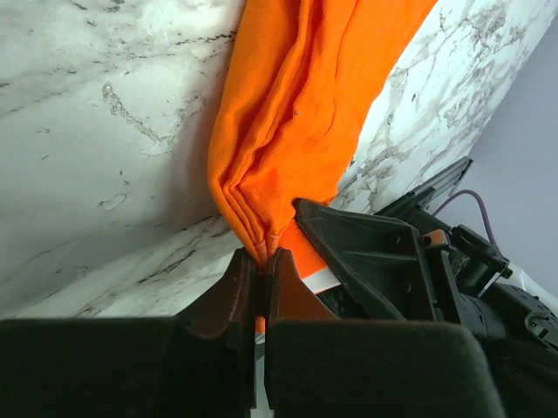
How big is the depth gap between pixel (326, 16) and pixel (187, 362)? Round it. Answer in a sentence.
Along the depth axis, pixel (326, 16) lies beyond pixel (187, 362) by 0.09 m.
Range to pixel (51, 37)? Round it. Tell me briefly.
From the lens, pixel (51, 37) is about 0.08 m away.
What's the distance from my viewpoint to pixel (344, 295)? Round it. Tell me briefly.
Measured from the camera, pixel (344, 295) is 0.19 m away.
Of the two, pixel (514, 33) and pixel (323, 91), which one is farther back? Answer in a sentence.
Of pixel (514, 33) and pixel (323, 91), the one farther from the camera is pixel (514, 33).
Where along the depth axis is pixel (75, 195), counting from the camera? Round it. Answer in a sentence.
The estimated depth of pixel (75, 195) from the camera is 0.10 m.
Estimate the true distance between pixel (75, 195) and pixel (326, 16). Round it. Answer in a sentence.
A straight line from pixel (75, 195) to pixel (326, 16) would be 0.11 m long.
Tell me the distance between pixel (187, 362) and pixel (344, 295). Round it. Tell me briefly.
Going straight from pixel (187, 362) to pixel (344, 295) covers 0.16 m.
